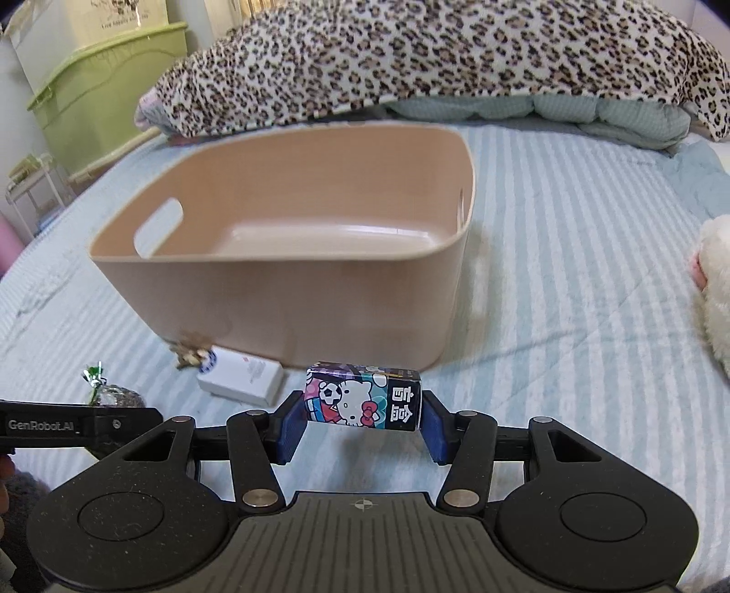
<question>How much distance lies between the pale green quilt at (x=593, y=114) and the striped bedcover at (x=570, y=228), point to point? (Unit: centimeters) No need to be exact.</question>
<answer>The distance of the pale green quilt at (x=593, y=114) from the striped bedcover at (x=570, y=228) is about 43 centimetres.</answer>
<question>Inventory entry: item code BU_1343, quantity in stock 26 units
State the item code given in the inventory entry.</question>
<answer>BU_1343</answer>
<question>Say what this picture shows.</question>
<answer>A black gripper holds a small packet with a cartoon cat on it above a bed, in front of an open plastic basket.</answer>
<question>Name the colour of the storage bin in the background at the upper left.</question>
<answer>Light green</answer>
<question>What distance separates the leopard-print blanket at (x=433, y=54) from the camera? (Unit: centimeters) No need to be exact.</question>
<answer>Relative to the camera, the leopard-print blanket at (x=433, y=54) sits at a depth of 46 centimetres.</answer>
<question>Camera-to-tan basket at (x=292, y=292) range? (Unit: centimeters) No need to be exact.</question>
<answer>The tan basket at (x=292, y=292) appears at a camera distance of 17 centimetres.</answer>
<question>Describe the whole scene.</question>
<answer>A black two-fingered gripper holds a small, colourful packet over a bed with a pale striped cover. An open tan basket sits just beyond it, with a small white box and a dark, shiny wrapped item nearby. Behind are a leopard-print blanket and a green storage bin.</answer>
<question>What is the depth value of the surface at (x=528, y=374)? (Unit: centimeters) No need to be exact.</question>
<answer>The surface at (x=528, y=374) lies at roughly 21 centimetres from the camera.</answer>
